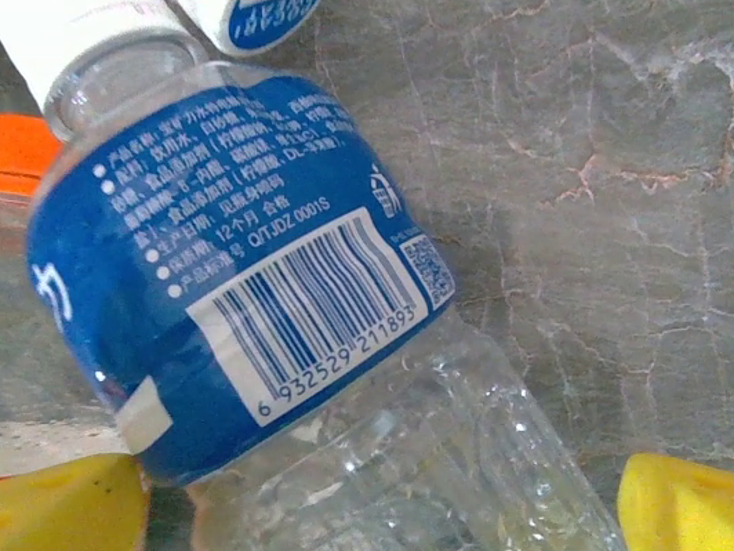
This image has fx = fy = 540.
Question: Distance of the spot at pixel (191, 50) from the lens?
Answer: Maybe 99 mm.

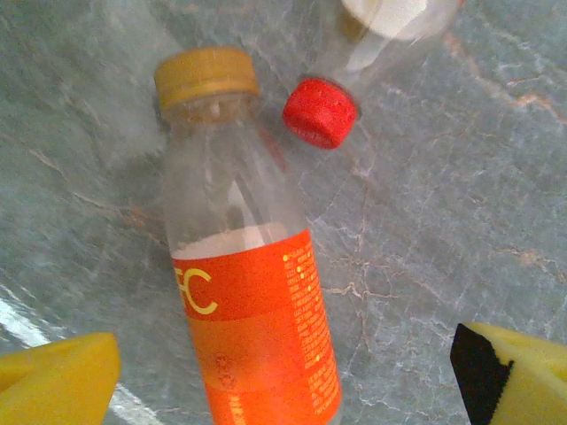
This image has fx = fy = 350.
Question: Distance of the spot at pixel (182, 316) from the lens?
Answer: Maybe 170 mm.

